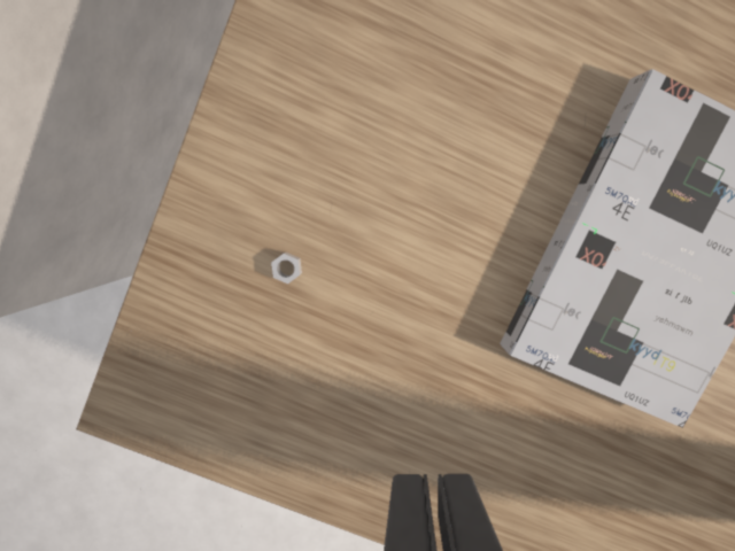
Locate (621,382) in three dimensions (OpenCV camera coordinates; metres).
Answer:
(0.188, 0.079, 0.330)

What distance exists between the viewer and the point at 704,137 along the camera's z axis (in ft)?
0.990

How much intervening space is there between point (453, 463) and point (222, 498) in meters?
1.115

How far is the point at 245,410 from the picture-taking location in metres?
0.364

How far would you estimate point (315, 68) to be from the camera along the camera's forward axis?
0.322 meters

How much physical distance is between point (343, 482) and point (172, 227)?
23.9 centimetres

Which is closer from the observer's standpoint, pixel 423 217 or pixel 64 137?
pixel 423 217

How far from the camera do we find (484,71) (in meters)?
0.321

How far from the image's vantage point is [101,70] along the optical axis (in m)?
0.478

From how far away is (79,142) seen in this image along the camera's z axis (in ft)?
1.619

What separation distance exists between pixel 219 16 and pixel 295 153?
18.29 inches

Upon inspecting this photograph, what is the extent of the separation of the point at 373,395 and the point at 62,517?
1.365m

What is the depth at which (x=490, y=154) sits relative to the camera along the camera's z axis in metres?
0.330

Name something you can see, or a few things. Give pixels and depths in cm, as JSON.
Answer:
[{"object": "nut", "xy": [280, 274], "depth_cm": 33.8}, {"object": "book", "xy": [663, 248], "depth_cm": 31.4}]

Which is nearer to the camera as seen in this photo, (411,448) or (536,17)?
(536,17)

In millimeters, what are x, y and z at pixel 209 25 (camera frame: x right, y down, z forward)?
(-218, -347, 648)

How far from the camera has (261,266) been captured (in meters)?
0.345
